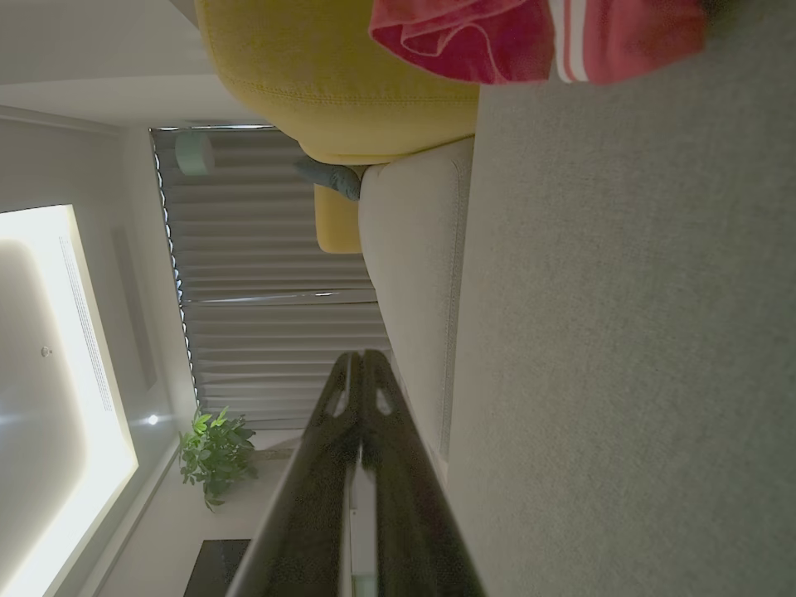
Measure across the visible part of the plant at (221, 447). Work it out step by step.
Actual size ≈ 64.6 cm
Opposite edges: (184, 477), (247, 428)
Size in pixels = √((247 − 184)² + (477 − 428)²) = 80 px
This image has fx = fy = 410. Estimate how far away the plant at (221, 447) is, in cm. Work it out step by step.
Depth = focal length × actual size / size in pixels = 410 × 64.6 / 80 = 331.1 cm
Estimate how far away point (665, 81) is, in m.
0.142
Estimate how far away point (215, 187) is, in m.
3.518
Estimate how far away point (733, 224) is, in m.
0.121
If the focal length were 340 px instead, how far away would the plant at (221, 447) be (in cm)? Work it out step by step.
Depth = focal length × actual size / size in pixels = 340 × 64.6 / 80 = 274.5 cm
